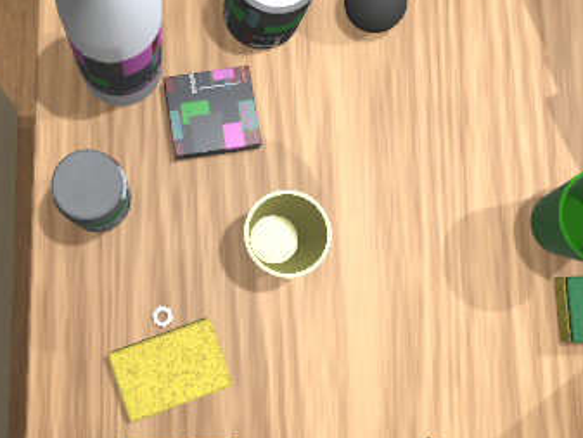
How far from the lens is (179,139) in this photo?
0.716 meters

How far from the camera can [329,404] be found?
2.444ft

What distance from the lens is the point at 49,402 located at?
705mm

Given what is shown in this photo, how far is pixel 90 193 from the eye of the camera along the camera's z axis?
0.613 m

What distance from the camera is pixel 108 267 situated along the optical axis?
0.723m
